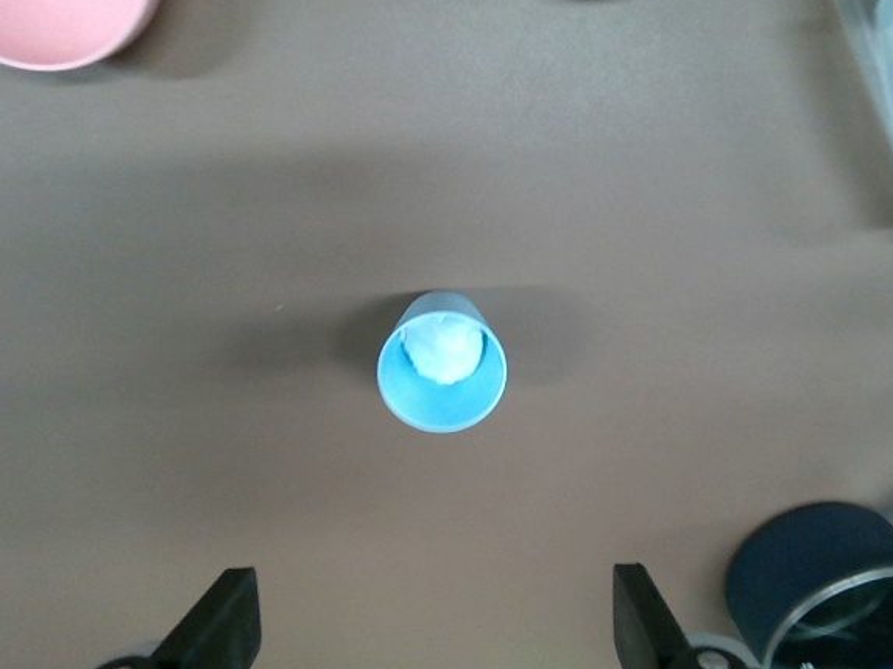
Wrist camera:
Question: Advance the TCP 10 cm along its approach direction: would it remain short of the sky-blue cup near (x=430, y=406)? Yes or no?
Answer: Yes

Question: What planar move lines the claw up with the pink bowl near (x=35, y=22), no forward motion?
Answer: Left by 24 cm, then up by 22 cm

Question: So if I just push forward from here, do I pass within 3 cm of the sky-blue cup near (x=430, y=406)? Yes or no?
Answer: Yes

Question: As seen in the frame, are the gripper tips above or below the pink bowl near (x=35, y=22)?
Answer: Below

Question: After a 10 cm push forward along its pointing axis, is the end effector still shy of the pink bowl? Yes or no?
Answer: Yes

